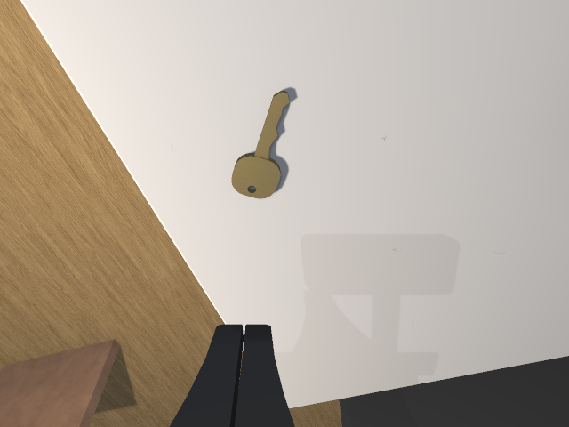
With respect to the fingers, the surface at column 499, row 83 is located on the right.
Looking down the gripper's axis, the fingertips are behind the key by 98 millimetres.
For the fingers to line up with the surface at column 458, row 229, the hand should shift 93 millimetres right.
